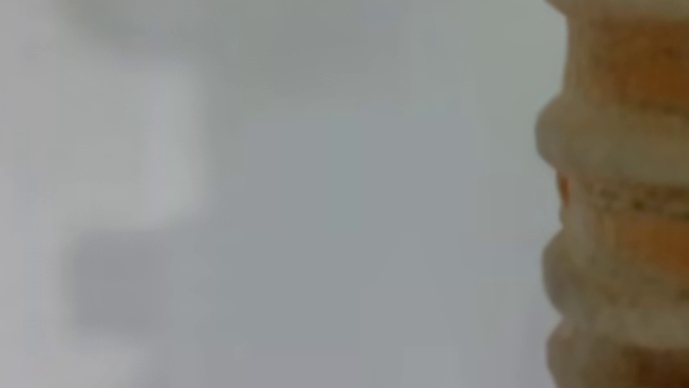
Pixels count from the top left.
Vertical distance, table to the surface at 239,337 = 0.0 cm
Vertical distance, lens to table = 28.8 cm
